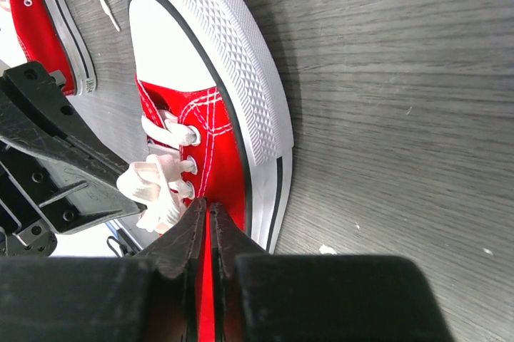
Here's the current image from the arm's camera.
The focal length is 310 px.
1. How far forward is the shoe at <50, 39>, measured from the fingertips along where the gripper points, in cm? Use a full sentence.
The gripper's remaining advance to be level with the shoe at <50, 39> is 25.4 centimetres.
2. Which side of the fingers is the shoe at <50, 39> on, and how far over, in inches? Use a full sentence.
The lateral offset of the shoe at <50, 39> from the gripper fingertips is 7.2 inches to the left.
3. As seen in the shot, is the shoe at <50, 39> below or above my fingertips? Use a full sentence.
In the shot, the shoe at <50, 39> is above the fingertips.
